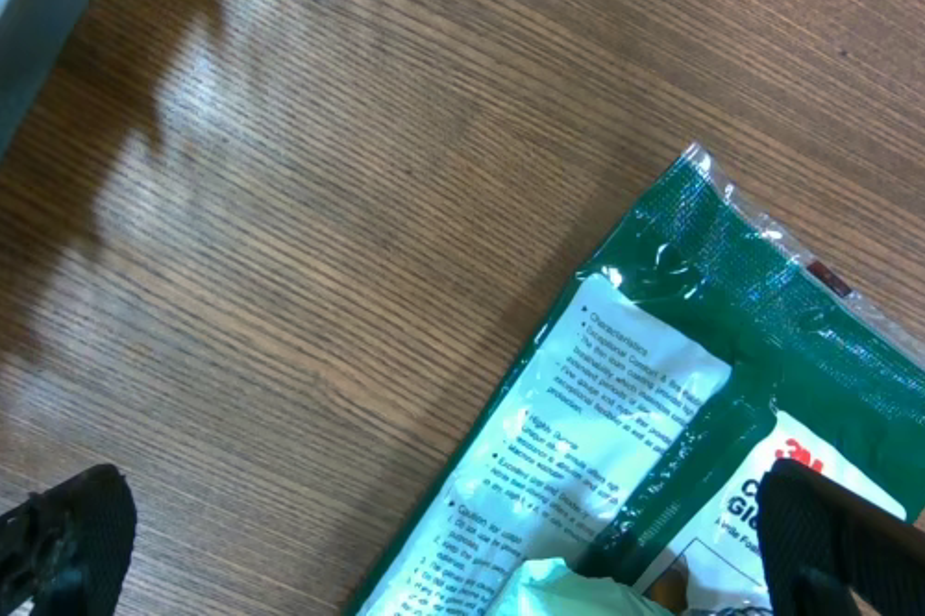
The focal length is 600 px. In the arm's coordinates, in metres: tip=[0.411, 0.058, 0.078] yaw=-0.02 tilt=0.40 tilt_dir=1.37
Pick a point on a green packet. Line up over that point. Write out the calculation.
Green packet: at (709, 363)
Spot straight below the gripper: (419, 377)
Offset right in the image ≈ 0.085 m
Offset up in the image ≈ 0.007 m
Image right, in the arm's axes = (cos(yaw), sin(yaw)) = (cos(-0.02), sin(-0.02)) = (1.000, -0.020)
Image up, in the arm's axes = (-sin(yaw), cos(yaw)) = (0.020, 1.000)
Move = offset right × image right + offset up × image up = 0.085 × (1.000, -0.020) + 0.007 × (0.020, 1.000) = (0.085, 0.005) m
Goal = tip + move = (0.411, 0.058) + (0.085, 0.005) = (0.496, 0.063) m
Distance to move = √(0.085² + 0.005²) = 0.085 m
Lined up before the move (within 0.02 m)? 0.085 ≥ 0.02, so no
